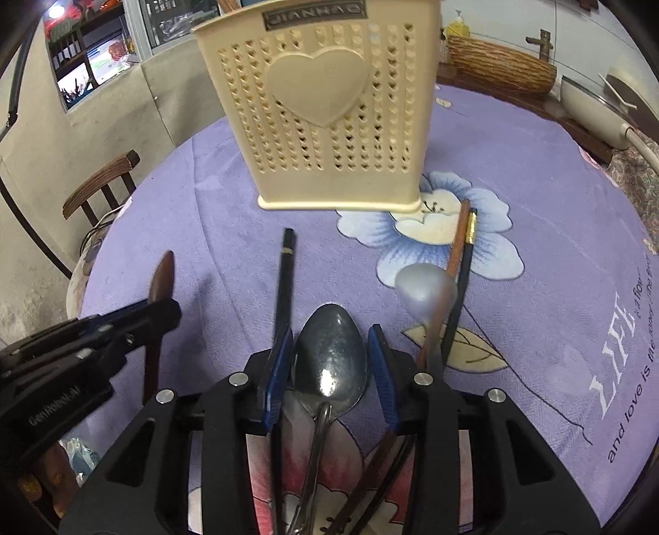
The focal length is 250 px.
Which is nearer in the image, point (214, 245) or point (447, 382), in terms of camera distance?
point (447, 382)

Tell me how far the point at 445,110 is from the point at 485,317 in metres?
0.350

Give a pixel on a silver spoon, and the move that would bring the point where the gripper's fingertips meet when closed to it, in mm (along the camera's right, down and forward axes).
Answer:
[426, 290], offset (56, -22, 10)

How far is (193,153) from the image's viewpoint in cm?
31.3

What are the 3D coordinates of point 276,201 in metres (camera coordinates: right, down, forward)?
(-0.043, -0.052, 0.200)

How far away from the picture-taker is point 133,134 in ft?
1.961

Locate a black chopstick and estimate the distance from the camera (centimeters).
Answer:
(284, 288), 15.4 centimeters

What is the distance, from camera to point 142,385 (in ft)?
0.393

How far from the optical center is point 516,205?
0.572ft

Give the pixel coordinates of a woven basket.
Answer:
[498,70]

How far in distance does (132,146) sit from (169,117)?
0.573 ft

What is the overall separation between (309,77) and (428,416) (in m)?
0.161

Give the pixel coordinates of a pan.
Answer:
(601, 111)

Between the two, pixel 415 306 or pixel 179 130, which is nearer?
pixel 415 306

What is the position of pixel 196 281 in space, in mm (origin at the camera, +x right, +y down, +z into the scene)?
(-97, 11, 166)

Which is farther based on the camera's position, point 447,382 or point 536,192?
point 536,192

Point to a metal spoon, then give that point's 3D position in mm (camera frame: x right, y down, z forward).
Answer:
(331, 361), at (1, 42, 105)

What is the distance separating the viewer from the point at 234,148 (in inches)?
11.38

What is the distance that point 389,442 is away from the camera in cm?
9.5

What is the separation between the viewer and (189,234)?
0.653 feet

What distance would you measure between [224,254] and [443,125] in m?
0.310

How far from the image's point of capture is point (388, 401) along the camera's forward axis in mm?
77
